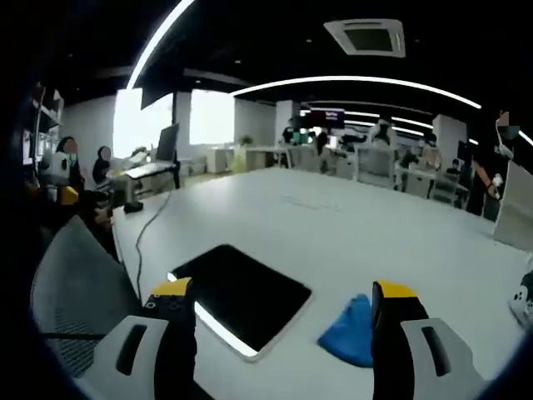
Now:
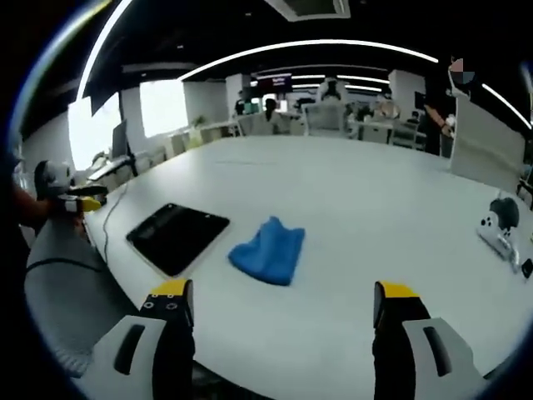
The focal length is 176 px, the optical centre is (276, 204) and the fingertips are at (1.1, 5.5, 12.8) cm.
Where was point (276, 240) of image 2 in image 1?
[369, 322]
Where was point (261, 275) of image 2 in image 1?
[355, 359]
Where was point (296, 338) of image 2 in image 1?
out of view
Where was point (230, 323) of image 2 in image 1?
out of view
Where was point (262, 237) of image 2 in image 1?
[355, 317]
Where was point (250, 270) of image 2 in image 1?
[343, 353]
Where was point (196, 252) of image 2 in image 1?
[278, 328]
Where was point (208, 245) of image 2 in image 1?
[290, 320]
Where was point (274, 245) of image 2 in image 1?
[368, 327]
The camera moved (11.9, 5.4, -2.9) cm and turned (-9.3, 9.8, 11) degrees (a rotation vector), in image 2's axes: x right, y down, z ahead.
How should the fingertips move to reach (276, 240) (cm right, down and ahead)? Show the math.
Match in image 1: (369, 322)
Lens distortion: too large to triangulate
Depth ≈ 25.2 cm
Right of the camera ≈ 0.1 cm
Down from the camera ≈ 5.3 cm
From the fingertips = (right, down, depth) − fingertips = (0.1, 5.3, 25.2) − (1.1, 5.5, 12.8) = (-1.0, -0.2, 12.4) cm
If I closed now, would that point be between the fingertips? no
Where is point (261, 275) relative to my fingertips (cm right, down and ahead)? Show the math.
Match in image 1: (355, 359)
Lens distortion: too large to triangulate
Depth ≈ 20.9 cm
Right of the camera ≈ -1.8 cm
Down from the camera ≈ 9.0 cm
From the fingertips = (right, down, depth) − fingertips = (-1.8, 9.0, 20.9) − (1.1, 5.5, 12.8) = (-2.9, 3.5, 8.1) cm
If I closed now, would that point be between the fingertips? no
